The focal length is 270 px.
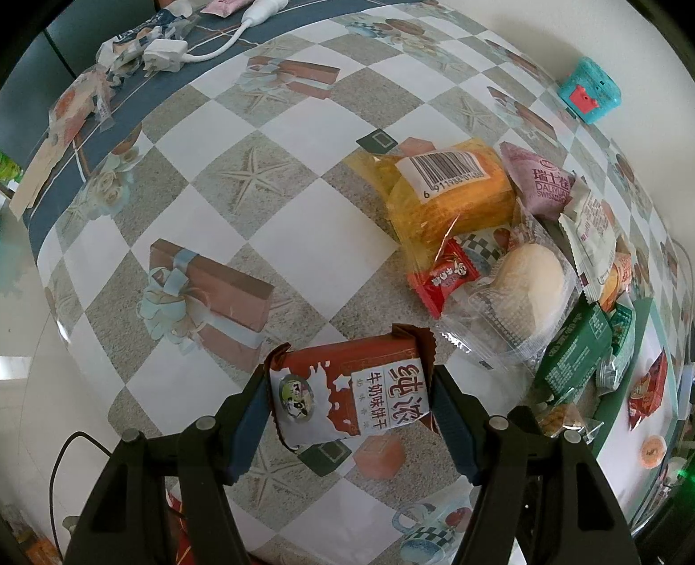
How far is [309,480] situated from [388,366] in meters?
0.090

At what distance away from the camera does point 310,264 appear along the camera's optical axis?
15.3 centimetres

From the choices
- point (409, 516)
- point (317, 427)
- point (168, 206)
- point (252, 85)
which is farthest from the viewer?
point (252, 85)

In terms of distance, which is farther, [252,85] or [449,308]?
[252,85]

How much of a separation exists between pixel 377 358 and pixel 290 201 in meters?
0.108

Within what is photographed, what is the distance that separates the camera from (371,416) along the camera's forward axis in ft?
0.334

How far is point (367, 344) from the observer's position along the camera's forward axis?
10.9 centimetres

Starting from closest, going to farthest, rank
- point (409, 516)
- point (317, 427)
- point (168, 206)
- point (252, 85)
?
1. point (317, 427)
2. point (409, 516)
3. point (168, 206)
4. point (252, 85)

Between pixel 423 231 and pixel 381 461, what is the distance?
12.9 cm

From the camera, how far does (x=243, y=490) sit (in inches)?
4.65

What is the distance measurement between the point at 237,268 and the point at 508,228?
18.2cm

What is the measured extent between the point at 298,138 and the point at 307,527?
0.841 ft

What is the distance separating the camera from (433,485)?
0.131 metres

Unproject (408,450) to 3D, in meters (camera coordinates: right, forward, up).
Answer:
(0.036, 0.135, -0.098)

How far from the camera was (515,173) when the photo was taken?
0.532ft

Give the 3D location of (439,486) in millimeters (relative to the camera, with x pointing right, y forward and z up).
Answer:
(59, 131, -129)

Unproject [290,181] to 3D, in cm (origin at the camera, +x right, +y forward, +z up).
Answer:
(-3.6, 16.3, 6.4)

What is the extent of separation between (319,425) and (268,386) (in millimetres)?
26

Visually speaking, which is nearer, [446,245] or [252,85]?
[446,245]

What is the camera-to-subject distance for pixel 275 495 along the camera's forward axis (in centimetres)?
12.0

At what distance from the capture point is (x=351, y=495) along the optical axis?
125mm

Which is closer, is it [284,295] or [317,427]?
[317,427]

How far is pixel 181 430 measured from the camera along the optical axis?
0.123 metres
